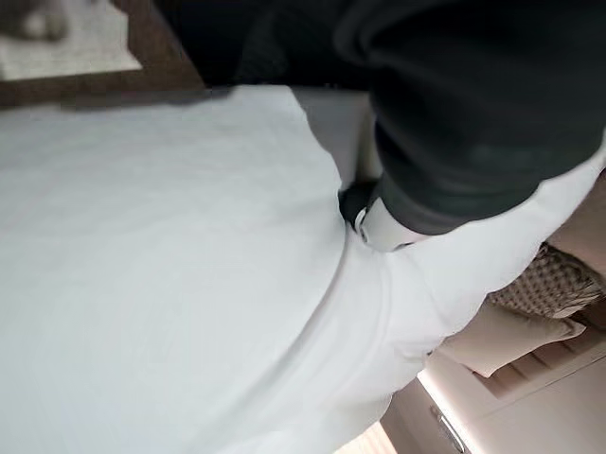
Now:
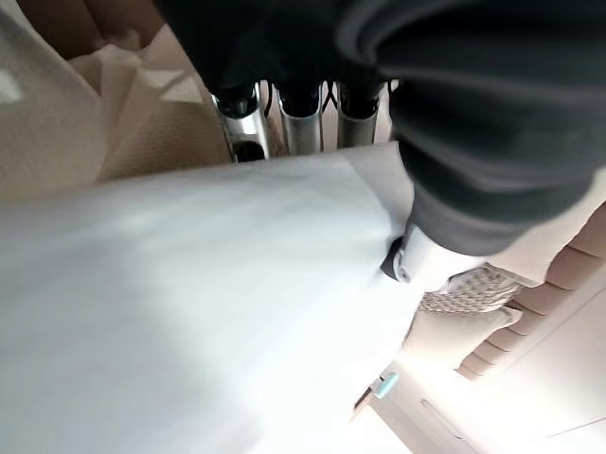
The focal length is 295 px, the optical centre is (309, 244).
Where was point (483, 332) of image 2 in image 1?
[535, 342]
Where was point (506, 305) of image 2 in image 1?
[572, 315]
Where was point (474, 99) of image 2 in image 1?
on the gripper
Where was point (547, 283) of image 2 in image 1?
out of view
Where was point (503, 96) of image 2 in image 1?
on the gripper
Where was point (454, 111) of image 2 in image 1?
on the gripper
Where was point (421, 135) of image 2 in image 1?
on the gripper
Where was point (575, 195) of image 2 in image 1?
on the gripper
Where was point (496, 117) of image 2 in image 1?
on the gripper
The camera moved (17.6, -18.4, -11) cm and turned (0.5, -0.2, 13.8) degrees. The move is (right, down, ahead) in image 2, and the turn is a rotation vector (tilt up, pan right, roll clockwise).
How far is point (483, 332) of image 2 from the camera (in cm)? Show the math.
In image 1: (535, 342)
Lens distortion: small
Corrected for the turn = (535, 342) rotated by (-0.5, 0.2, -13.8) degrees = (554, 288)
Shift in x = 554 - 483 = 71 px
Pixels from centre = 554 - 309 = 245 px
Depth = (focal length × move right - pixels from centre × move ahead) / shift = (295 × 17.6 - 245 × (-11)) / 71 = (5192 - (-2695)) / 71 = 7887 / 71 = 111.1 cm
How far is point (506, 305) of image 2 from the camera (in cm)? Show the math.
In image 1: (572, 315)
Lens distortion: small
Corrected for the turn = (572, 315) rotated by (-0.5, 0.2, -13.8) degrees = (584, 253)
Shift in x = 584 - 506 = 78 px
Pixels from centre = 584 - 309 = 275 px
Depth = (focal length × move right - pixels from centre × move ahead) / shift = (295 × 17.6 - 275 × (-11)) / 78 = (5192 - (-3025)) / 78 = 8217 / 78 = 105.3 cm
